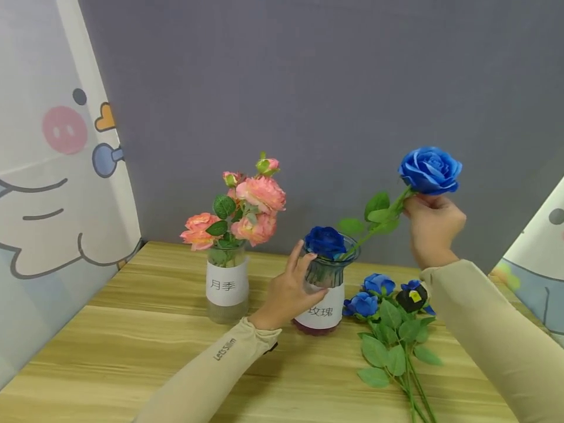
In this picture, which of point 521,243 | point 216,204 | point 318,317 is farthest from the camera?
point 521,243

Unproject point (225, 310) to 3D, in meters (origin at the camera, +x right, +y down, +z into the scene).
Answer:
(-0.110, 0.215, 0.529)

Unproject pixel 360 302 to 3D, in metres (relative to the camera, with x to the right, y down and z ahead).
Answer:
(0.165, 0.210, 0.544)

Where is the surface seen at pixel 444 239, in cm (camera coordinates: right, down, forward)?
(19.9, 3.8, 31.4)

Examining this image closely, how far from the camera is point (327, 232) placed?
1.382ft

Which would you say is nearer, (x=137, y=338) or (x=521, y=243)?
(x=137, y=338)

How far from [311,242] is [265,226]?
0.261ft

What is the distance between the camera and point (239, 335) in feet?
1.225

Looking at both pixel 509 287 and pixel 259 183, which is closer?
pixel 259 183

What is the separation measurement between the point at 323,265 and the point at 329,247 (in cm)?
3.8

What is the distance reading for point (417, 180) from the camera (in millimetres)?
325

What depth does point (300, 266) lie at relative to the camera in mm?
417

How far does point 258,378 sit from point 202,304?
0.657 ft

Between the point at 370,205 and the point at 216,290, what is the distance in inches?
12.53

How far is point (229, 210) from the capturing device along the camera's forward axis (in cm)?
41.5

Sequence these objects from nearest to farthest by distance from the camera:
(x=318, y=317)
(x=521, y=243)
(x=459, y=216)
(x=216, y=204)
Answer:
(x=459, y=216) → (x=216, y=204) → (x=318, y=317) → (x=521, y=243)

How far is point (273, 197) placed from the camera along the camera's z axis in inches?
14.80

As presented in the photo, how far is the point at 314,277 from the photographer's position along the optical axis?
1.534 ft

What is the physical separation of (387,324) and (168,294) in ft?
1.504

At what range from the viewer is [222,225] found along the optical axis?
427 millimetres

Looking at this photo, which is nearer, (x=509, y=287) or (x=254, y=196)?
(x=254, y=196)

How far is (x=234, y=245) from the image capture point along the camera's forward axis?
1.421 feet

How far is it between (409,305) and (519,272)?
0.544 metres
